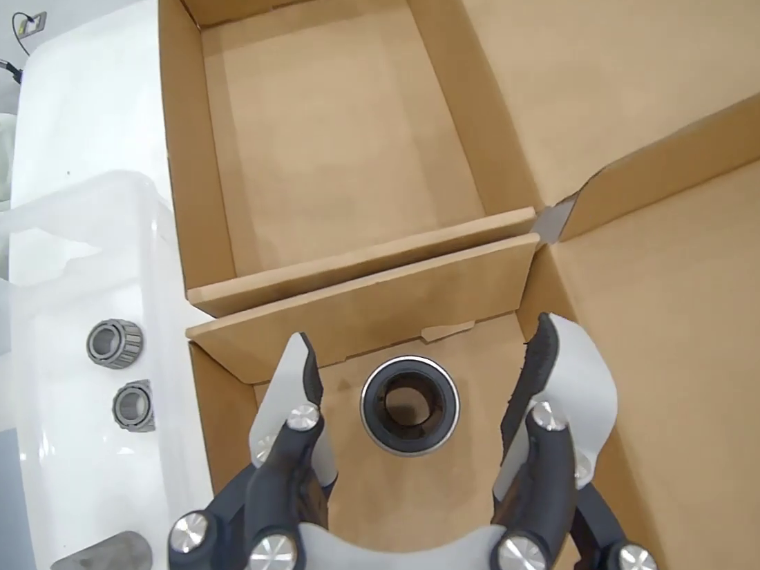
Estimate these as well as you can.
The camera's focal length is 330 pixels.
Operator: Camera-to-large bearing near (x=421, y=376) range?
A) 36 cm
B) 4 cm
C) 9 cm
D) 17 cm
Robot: D
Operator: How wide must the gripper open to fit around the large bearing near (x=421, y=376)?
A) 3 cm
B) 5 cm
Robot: B
